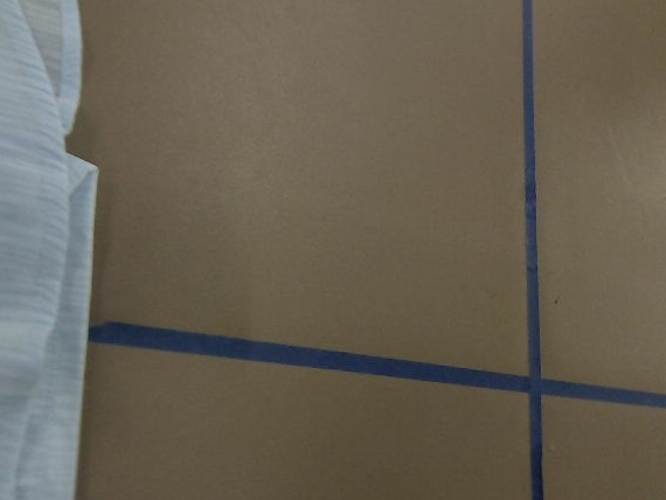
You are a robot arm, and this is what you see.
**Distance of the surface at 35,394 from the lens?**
~24.1 cm

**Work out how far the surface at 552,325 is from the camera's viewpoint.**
~36.1 cm

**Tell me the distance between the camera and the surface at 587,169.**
~41.0 cm

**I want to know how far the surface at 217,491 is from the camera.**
~26.5 cm

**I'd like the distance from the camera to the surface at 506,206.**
~37.5 cm

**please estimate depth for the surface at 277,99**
~33.8 cm

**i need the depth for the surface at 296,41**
~35.4 cm

